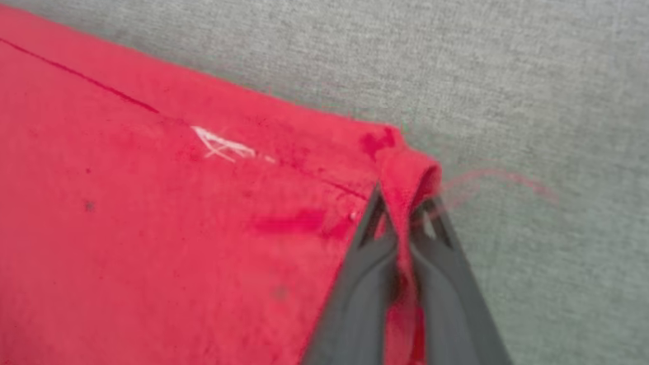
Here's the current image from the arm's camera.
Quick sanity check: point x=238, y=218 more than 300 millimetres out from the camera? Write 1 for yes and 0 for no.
0

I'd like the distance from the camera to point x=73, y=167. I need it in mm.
About 164 millimetres.

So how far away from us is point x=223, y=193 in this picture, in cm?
It's 14.3 centimetres away.

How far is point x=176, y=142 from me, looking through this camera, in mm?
I'd estimate 150 millimetres.

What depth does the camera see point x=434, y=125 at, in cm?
I'd estimate 12.6 centimetres.

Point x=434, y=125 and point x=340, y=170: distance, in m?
About 0.034 metres, straight-line.

